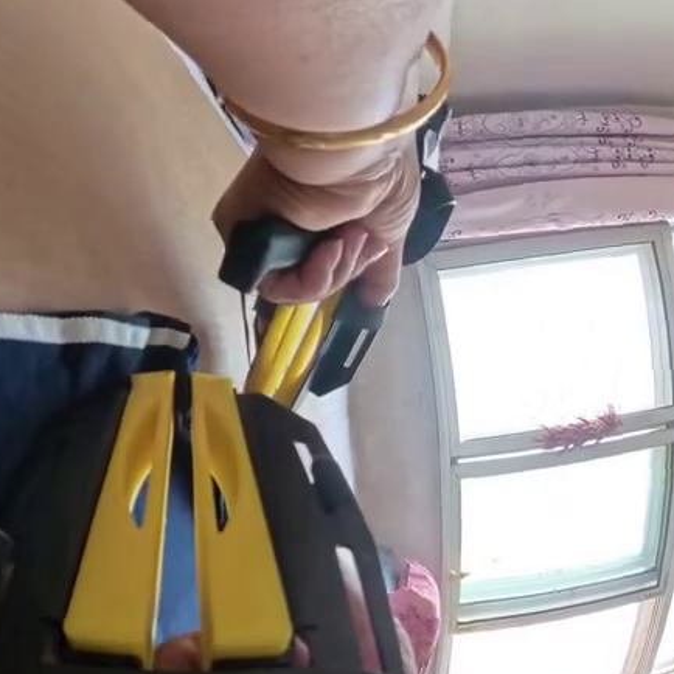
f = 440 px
In camera coordinates, the point at (x=410, y=443) has a depth of 3.91m.
Measured from the camera, the point at (x=432, y=480) is 3.92m away.
The point at (x=449, y=656) lies at roughly 3.88m from the camera.
The point at (x=528, y=516) lies at roughly 4.20m from the camera.
